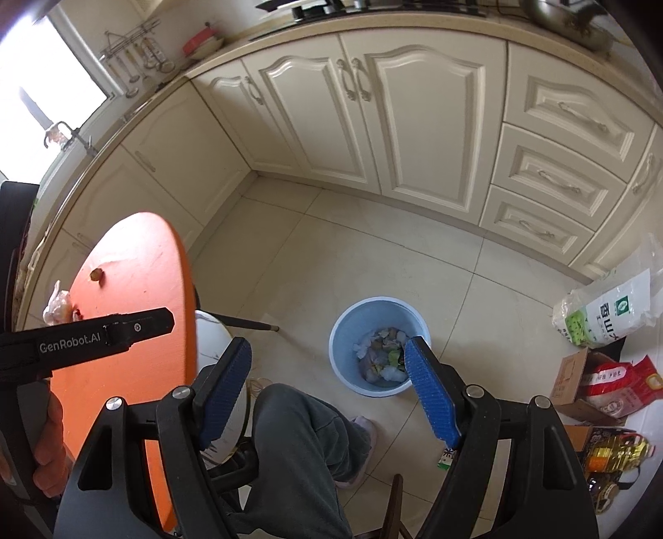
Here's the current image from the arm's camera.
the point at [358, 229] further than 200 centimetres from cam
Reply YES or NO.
NO
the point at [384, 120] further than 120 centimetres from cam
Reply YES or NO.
NO
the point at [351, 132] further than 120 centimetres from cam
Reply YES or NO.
NO
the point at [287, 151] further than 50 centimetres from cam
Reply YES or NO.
YES
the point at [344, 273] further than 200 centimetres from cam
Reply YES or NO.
NO
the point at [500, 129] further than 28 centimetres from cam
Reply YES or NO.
YES
